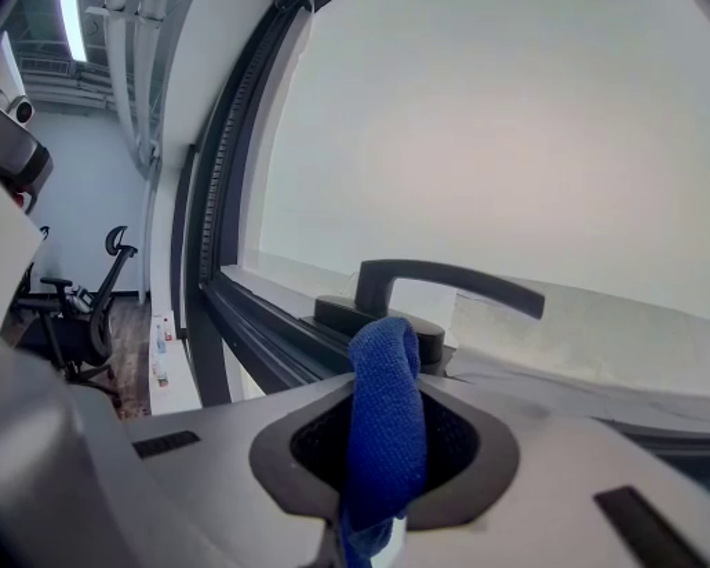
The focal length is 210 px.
Q1. Camera-wise, the blue cloth seen at [386, 404] or pixel [480, 366], which is closer?
A1. the blue cloth seen at [386, 404]

Q2. What is the Euclidean distance between the blue cloth seen at [386, 404] and pixel [279, 171]? Give it in millimetres.
A2. 371 mm

Q3. So how far away from us is pixel [472, 179] in this picture? Give it in millimetres.
A3. 122 mm

Q4. Checking: how far is pixel [279, 171] from my camera right now? Give it in millimetres.
A4. 323 mm

Q5. Pixel [326, 254] or pixel [294, 324], which one's closer?
A5. pixel [294, 324]

Q6. What distance is pixel [361, 146] from the camera at? Give it in millimetres.
A6. 193 mm

Q7. How long would a straight line from pixel [326, 254] to pixel [429, 277] be? Give it in millimetres.
A7. 144 mm

